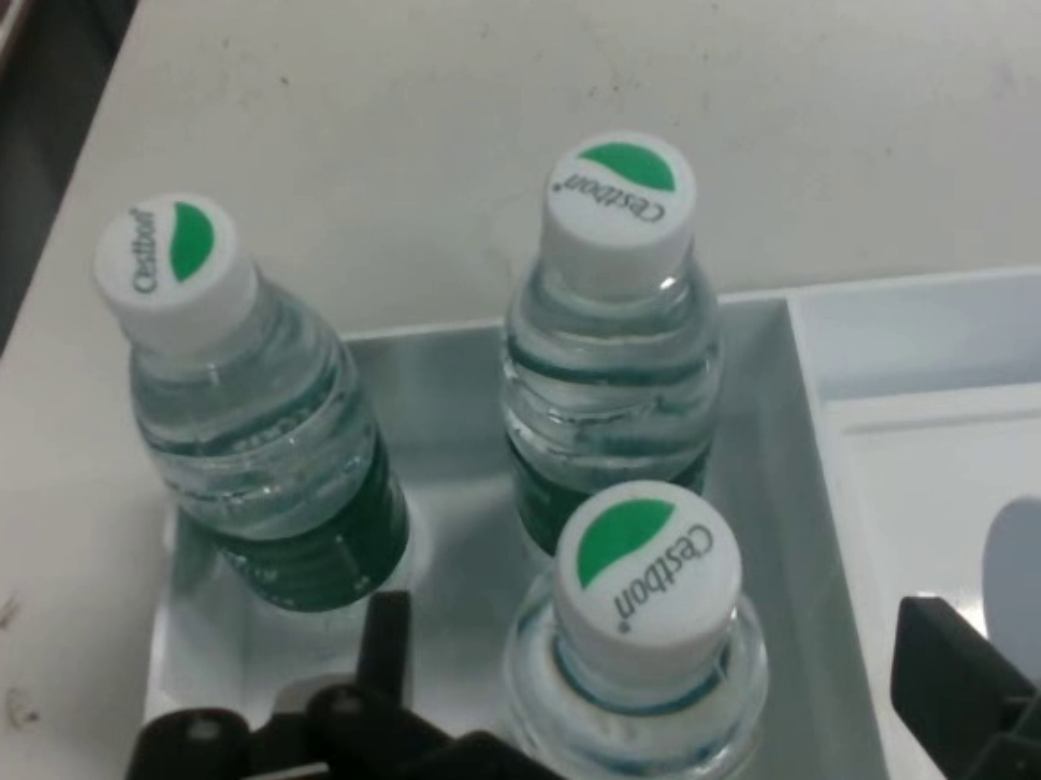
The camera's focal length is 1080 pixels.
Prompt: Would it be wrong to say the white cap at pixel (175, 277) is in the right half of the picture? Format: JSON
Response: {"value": "yes"}

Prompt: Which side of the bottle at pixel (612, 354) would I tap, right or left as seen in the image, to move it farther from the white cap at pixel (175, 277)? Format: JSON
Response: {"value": "left"}

